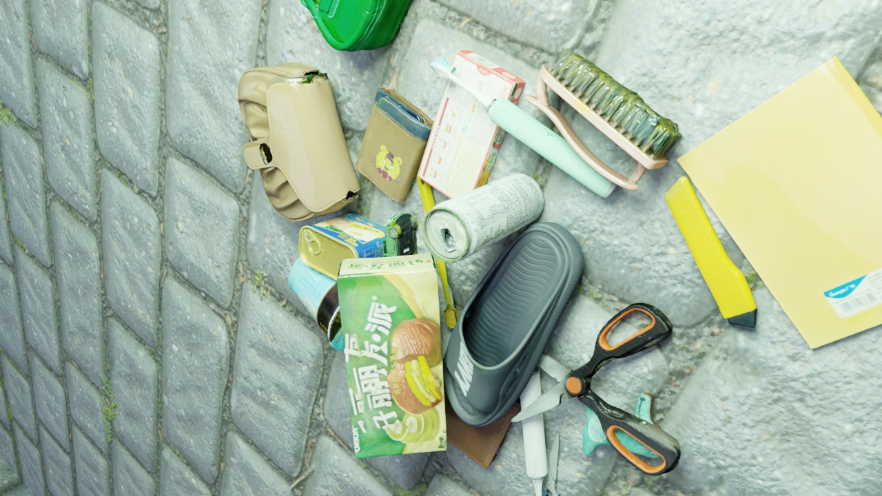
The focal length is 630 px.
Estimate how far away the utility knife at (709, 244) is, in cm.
58.4
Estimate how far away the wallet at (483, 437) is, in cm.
82.8
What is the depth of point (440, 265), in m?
0.756
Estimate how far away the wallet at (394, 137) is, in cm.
76.4
